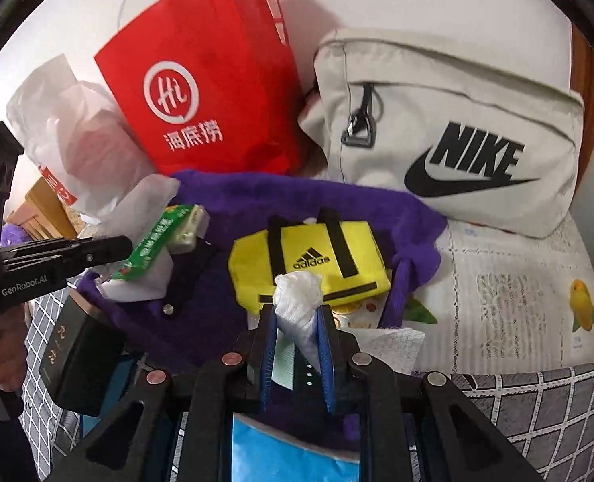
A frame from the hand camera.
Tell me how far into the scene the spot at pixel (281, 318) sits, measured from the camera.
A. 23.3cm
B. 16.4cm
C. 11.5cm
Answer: C
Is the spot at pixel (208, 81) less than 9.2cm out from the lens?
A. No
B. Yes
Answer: A
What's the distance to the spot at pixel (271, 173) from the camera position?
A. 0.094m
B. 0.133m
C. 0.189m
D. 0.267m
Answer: D
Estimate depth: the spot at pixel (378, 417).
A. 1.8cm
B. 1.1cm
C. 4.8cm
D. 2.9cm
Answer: C
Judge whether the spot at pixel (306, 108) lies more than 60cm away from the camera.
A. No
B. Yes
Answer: A
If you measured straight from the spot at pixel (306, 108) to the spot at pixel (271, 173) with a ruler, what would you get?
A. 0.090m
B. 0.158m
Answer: A
